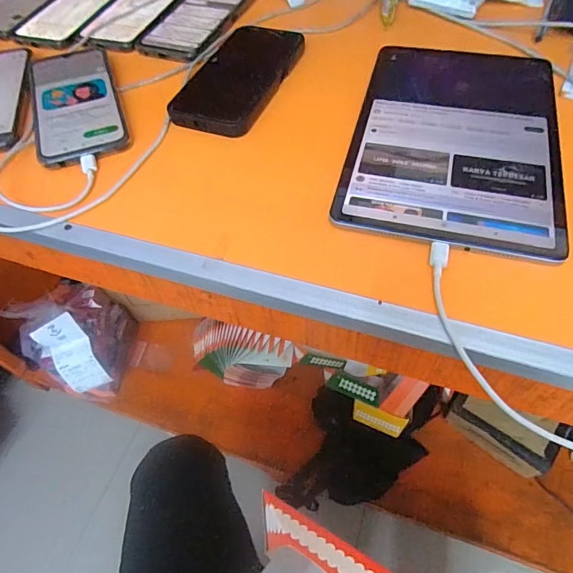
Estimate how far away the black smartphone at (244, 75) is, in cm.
41.4
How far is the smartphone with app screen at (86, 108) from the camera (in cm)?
40.6
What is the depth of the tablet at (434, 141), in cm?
35.5
